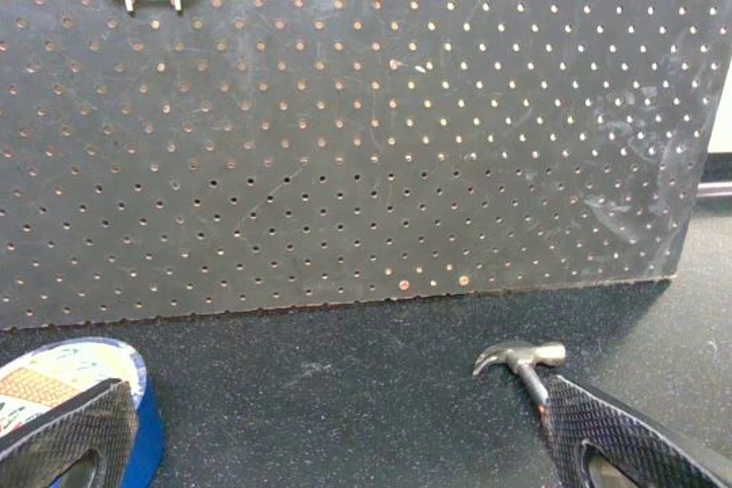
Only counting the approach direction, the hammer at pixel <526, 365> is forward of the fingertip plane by 14.9 cm.
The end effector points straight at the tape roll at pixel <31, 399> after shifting 16.3 cm to the left and 10.5 cm down.
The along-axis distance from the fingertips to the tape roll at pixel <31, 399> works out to 8.9 cm.
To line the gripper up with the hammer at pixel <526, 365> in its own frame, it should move 12.0 cm to the right and 13.3 cm down.
